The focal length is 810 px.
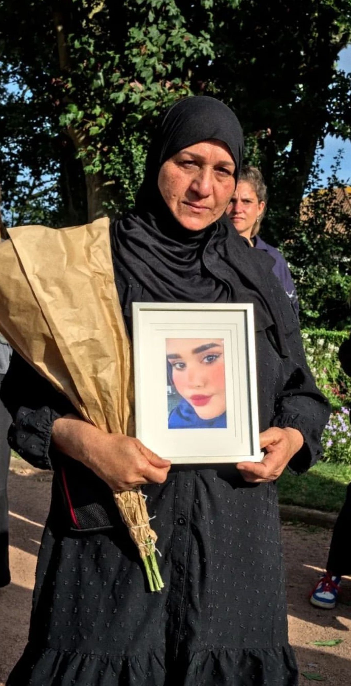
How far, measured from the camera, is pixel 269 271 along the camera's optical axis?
2.36 m

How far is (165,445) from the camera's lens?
1.92 m

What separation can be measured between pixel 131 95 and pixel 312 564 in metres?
8.35

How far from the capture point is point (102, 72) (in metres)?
12.3

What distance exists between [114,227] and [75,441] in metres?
0.60

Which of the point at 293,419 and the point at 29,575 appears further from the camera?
the point at 29,575

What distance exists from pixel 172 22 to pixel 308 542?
8.40 m

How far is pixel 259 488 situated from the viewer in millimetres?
2162

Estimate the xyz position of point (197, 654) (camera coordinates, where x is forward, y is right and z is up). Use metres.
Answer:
(1.99, 0.05, -0.77)

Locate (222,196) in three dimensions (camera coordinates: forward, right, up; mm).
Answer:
(2162, 127, 392)

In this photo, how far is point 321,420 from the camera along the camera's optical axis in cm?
228

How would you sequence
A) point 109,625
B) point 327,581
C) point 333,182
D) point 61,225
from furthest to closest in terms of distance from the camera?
1. point 61,225
2. point 333,182
3. point 327,581
4. point 109,625

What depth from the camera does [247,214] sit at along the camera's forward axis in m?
5.25

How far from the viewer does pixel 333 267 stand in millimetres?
13516

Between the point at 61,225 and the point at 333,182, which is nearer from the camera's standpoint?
the point at 333,182

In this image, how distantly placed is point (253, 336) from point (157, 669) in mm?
847

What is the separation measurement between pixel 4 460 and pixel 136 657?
297 centimetres

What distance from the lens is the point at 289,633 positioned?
14.5 ft

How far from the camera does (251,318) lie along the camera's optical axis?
2.01 meters

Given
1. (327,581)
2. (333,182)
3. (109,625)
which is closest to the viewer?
(109,625)

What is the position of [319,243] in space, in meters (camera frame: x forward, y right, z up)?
(13.38, 2.38, 1.65)

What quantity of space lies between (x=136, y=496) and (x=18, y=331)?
0.50 metres

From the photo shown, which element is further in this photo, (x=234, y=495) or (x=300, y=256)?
(x=300, y=256)
